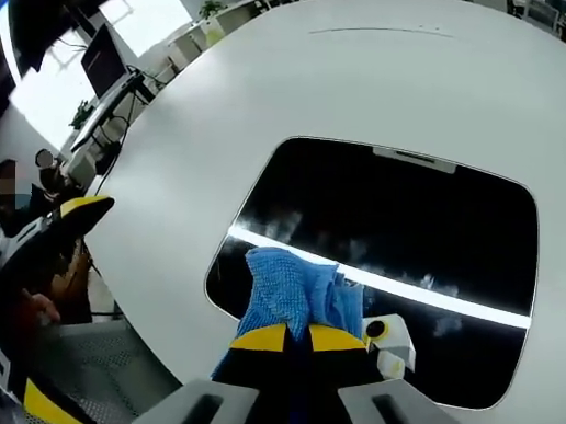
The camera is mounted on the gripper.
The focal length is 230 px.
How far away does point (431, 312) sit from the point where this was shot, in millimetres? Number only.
102
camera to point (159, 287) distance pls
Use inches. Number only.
7.6
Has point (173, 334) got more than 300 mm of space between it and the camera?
nope
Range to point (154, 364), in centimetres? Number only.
15.4
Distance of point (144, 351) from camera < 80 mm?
nope
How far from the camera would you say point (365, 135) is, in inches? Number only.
7.4
